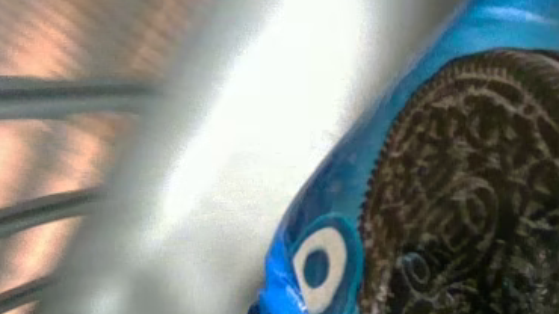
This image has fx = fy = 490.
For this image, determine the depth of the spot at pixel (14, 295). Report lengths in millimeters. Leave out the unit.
221
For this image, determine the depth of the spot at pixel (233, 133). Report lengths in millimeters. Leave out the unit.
162
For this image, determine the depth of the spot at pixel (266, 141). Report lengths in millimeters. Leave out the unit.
158
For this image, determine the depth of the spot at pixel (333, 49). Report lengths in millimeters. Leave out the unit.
142
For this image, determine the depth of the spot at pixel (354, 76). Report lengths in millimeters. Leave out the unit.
141
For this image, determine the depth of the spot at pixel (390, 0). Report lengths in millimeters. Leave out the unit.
132
